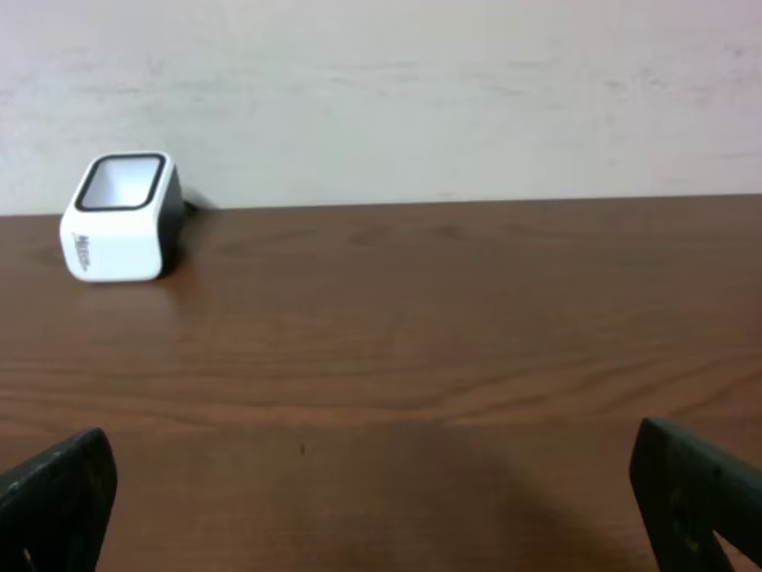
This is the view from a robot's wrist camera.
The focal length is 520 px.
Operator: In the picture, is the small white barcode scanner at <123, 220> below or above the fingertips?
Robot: above
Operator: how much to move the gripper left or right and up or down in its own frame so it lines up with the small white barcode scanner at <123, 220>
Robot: left: 21.0 cm; down: 6.2 cm
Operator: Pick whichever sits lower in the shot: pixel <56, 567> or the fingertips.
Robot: pixel <56, 567>
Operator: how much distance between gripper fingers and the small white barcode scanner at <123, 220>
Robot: about 41.5 cm
